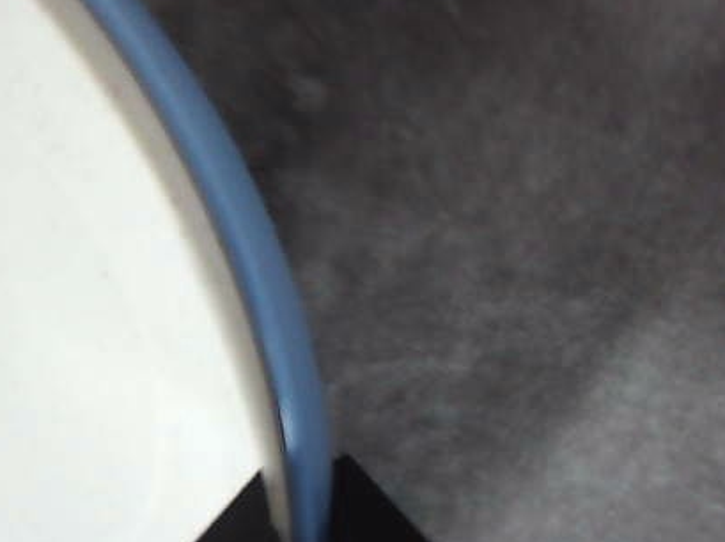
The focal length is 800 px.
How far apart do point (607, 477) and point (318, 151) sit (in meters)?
0.090

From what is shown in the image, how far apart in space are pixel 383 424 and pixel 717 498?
0.222ft

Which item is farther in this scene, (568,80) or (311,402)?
(568,80)

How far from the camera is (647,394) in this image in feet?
0.514

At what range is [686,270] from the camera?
150mm

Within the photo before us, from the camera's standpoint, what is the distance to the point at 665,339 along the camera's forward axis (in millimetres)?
154

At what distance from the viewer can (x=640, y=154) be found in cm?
14.9

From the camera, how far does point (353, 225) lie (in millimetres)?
173

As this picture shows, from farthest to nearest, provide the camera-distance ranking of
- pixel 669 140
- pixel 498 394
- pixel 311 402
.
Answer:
pixel 498 394, pixel 669 140, pixel 311 402

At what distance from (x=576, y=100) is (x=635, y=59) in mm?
12

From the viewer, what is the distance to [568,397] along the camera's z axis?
0.163m

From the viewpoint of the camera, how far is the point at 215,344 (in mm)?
143

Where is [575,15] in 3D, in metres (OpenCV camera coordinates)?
(0.038, -0.046, 0.149)

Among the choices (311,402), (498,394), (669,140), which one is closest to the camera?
(311,402)

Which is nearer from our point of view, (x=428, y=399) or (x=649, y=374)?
(x=649, y=374)

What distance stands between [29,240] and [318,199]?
0.199 ft

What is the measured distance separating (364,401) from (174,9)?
0.099 metres

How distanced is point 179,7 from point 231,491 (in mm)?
107

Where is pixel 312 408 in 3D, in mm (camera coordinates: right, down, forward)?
(-7, 18, 105)

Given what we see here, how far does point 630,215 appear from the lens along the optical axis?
15.2 centimetres

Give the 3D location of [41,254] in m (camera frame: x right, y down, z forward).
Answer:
(-0.064, -0.003, 0.155)

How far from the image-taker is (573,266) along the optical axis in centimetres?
15.8

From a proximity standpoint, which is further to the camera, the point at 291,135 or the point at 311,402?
the point at 291,135
